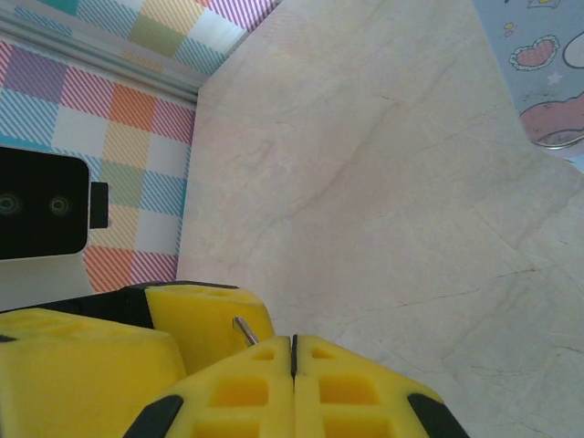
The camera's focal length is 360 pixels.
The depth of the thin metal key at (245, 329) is 11.8 cm.
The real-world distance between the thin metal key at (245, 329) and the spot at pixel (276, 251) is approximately 32.8 cm.
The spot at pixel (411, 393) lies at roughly 6.3 cm from the camera.
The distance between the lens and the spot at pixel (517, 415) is 21.2 cm.
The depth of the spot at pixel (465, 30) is 28.5 cm.
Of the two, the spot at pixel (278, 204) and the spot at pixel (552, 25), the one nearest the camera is the spot at pixel (552, 25).
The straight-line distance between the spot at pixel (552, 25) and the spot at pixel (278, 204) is 33.2 cm.
